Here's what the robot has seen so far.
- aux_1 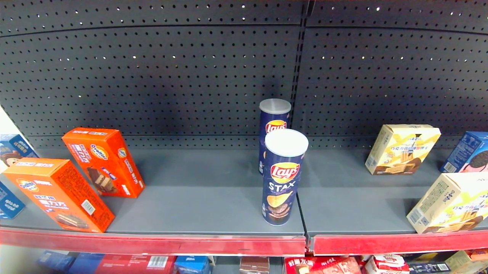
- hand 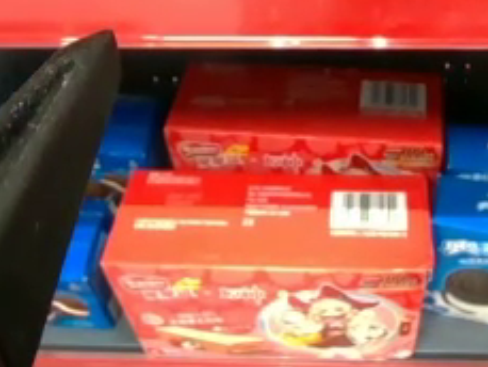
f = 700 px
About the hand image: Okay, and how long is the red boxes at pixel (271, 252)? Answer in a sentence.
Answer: Physically, the red boxes at pixel (271, 252) are about 9.3 inches in length.
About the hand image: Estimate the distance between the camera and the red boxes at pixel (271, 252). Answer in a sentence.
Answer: In camera coordinates, the red boxes at pixel (271, 252) have a depth of 19.8 inches.
